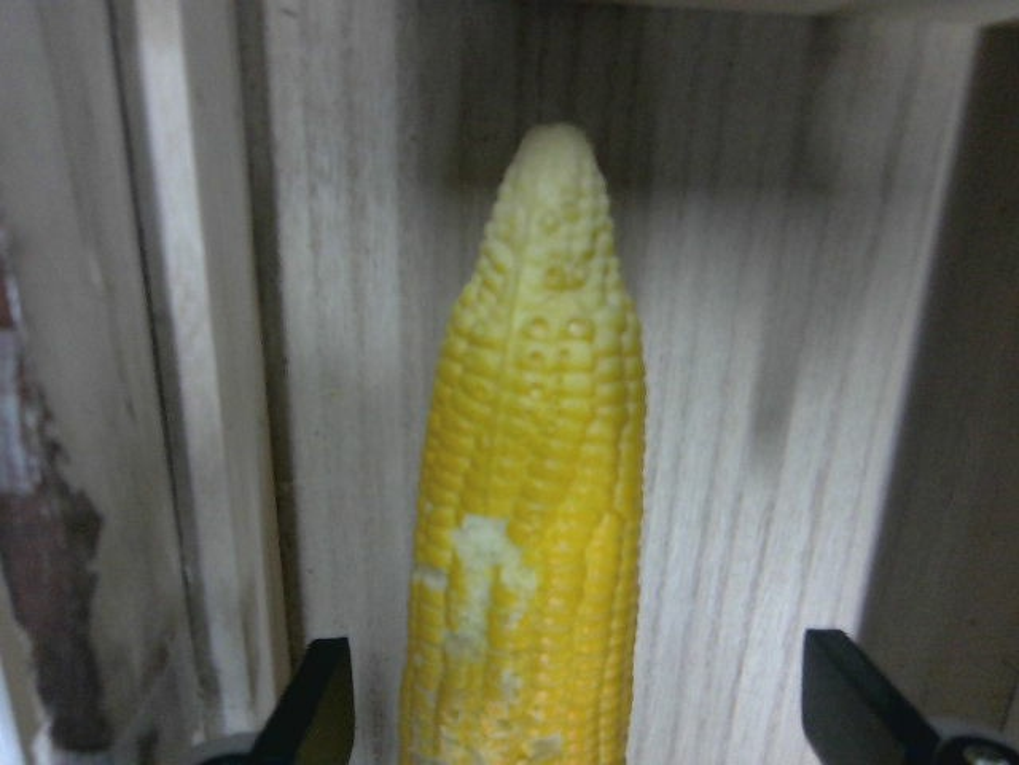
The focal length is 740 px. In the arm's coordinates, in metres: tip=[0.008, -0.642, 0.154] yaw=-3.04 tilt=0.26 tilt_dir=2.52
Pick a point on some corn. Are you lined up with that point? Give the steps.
Corn: pixel (526, 510)
Spot straight below the gripper: (543, 586)
Offset right in the image ~ -0.018 m
Offset up in the image ~ 0.054 m
Image right, in the arm's axes = (cos(yaw), sin(yaw)) = (cos(-3.04), sin(-3.04)) = (-0.995, -0.101)
Image up, in the arm's axes = (-sin(yaw), cos(yaw)) = (0.101, -0.995)
Move = offset right * image right + offset up * image up = -0.018 * (-0.995, -0.101) + 0.054 * (0.101, -0.995) = (0.023, -0.052) m
New position = tip + move = (0.008, -0.642) + (0.023, -0.052) = (0.031, -0.694) m
Distance to move = sqrt(0.023**2 + (-0.052)**2) = 0.057 m
Lined up (within 0.02 m)? 0.057 >= 0.02, so no
